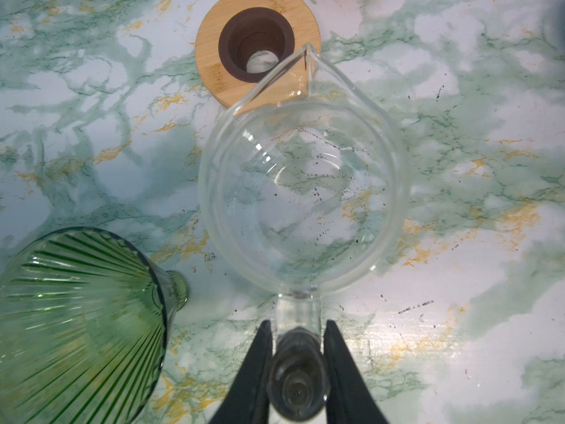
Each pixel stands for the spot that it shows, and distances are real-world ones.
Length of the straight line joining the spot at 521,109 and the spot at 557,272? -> I get 122 mm.
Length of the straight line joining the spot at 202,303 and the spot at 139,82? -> I get 192 mm.
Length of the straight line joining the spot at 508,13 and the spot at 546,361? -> I get 263 mm.
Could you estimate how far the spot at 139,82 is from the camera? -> I'd say 219 mm.
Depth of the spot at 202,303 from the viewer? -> 198 mm.
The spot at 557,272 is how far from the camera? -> The spot at 557,272 sits about 167 mm away.
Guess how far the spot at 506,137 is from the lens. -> Maybe 178 mm.
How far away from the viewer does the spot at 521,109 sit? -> Around 177 mm.
